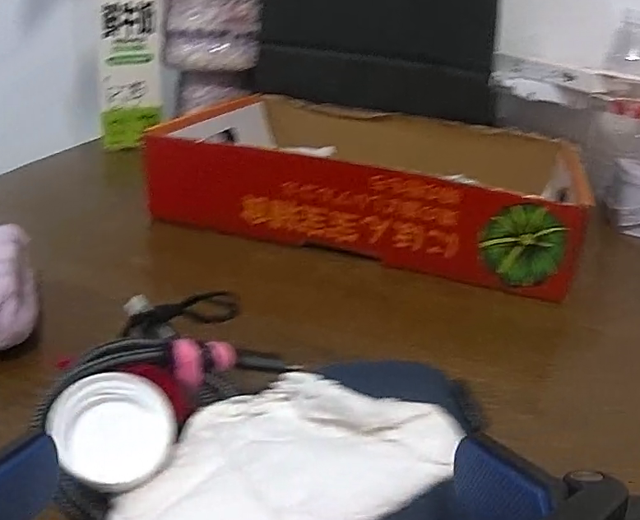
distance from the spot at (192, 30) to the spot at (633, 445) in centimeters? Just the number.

58.3

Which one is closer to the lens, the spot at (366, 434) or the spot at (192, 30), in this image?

spot at (366, 434)

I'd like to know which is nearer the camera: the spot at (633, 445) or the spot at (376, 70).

spot at (633, 445)

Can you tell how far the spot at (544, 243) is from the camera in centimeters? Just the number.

38.1

